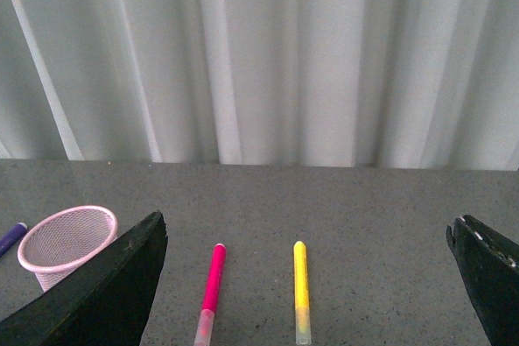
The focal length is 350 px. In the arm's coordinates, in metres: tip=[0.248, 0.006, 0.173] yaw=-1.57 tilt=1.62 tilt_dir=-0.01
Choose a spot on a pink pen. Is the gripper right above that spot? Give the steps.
Pink pen: pixel (211, 293)
Going straight down, the gripper lands: below the image
Gap right in the image: about -0.086 m
Gap up in the image: about 0.194 m
Image right, in the arm's axes = (cos(yaw), sin(yaw)) = (cos(-1.57), sin(-1.57)) = (0.001, -1.000)
Image up, in the arm's axes = (-sin(yaw), cos(yaw)) = (1.000, 0.001)
Move = gap right * image right + gap up * image up = -0.086 * (0.001, -1.000) + 0.194 * (1.000, 0.001) = (0.194, 0.086) m
Goal = tip + move = (0.248, 0.006) + (0.194, 0.086) = (0.442, 0.092) m
Distance to move = sqrt(0.194^2 + 0.086^2) = 0.212 m
Lined up (within 0.02 m)? 0.212 >= 0.02, so no
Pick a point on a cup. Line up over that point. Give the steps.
Cup: pixel (66, 242)
Going straight down, the gripper lands: below the image
Gap right in the image: about -0.242 m
Gap up in the image: about 0.210 m
Image right, in the arm's axes = (cos(yaw), sin(yaw)) = (cos(-1.57), sin(-1.57)) = (0.001, -1.000)
Image up, in the arm's axes = (-sin(yaw), cos(yaw)) = (1.000, 0.001)
Move = gap right * image right + gap up * image up = -0.242 * (0.001, -1.000) + 0.210 * (1.000, 0.001) = (0.210, 0.242) m
Goal = tip + move = (0.248, 0.006) + (0.210, 0.242) = (0.458, 0.248) m
Distance to move = sqrt(0.210^2 + 0.242^2) = 0.320 m
Lined up to begin with (within 0.02 m)? 0.320 >= 0.02, so no
